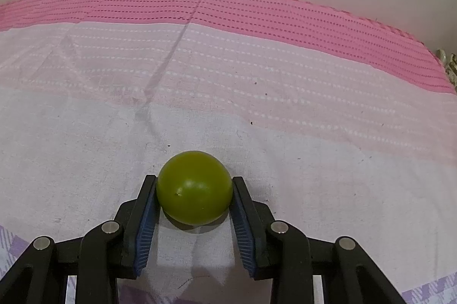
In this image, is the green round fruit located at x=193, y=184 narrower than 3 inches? yep
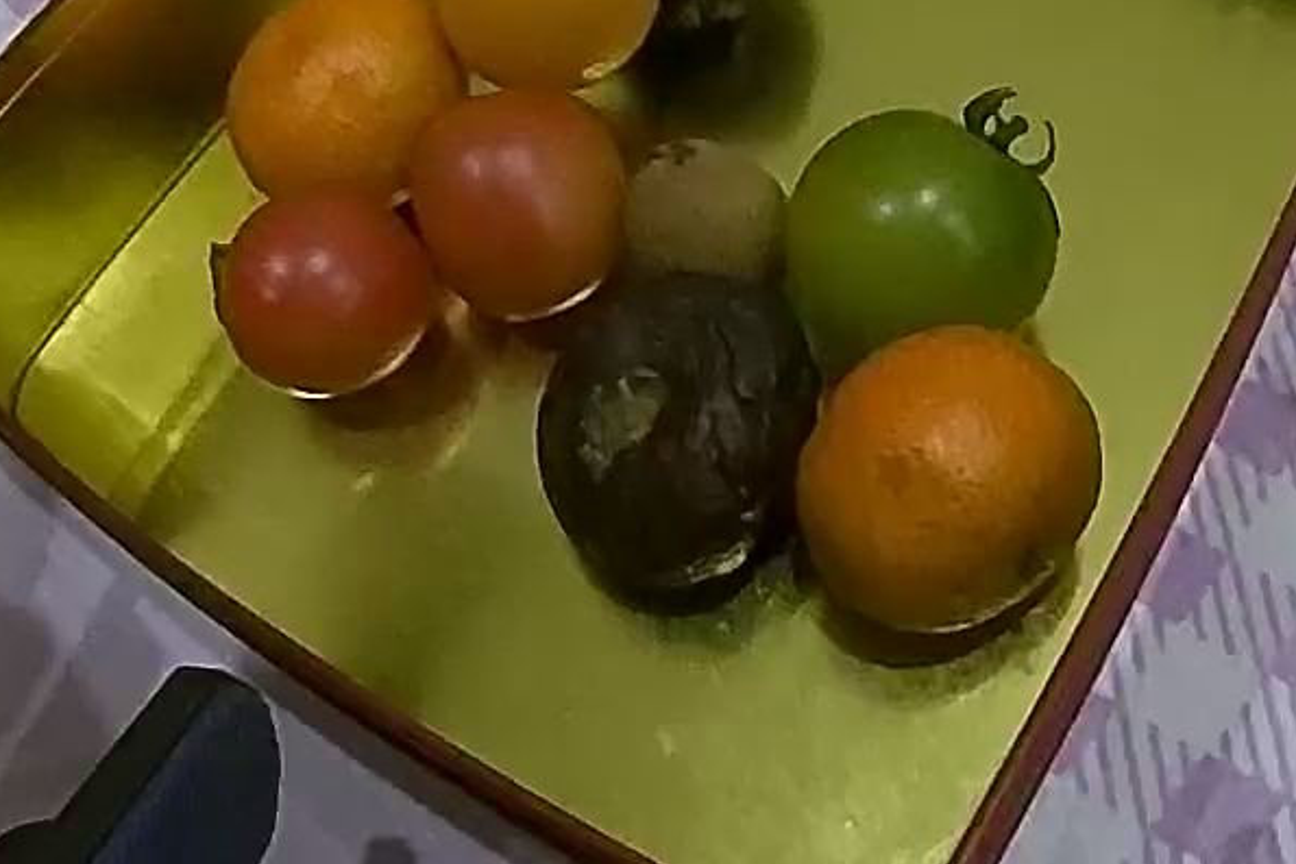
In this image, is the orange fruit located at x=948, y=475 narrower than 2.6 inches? yep
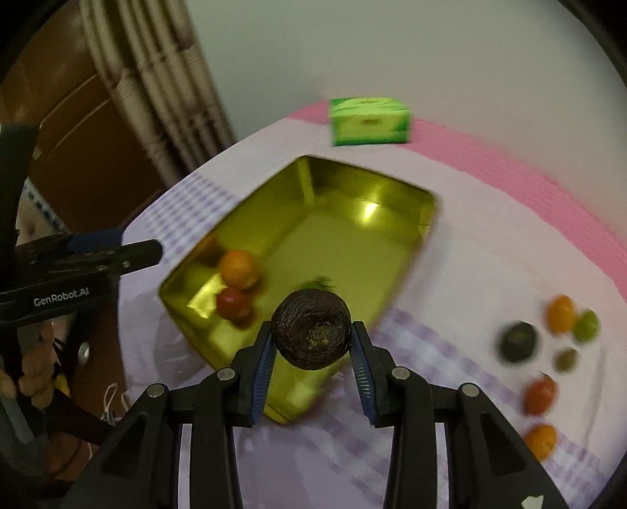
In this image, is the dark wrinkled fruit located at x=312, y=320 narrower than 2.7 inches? yep
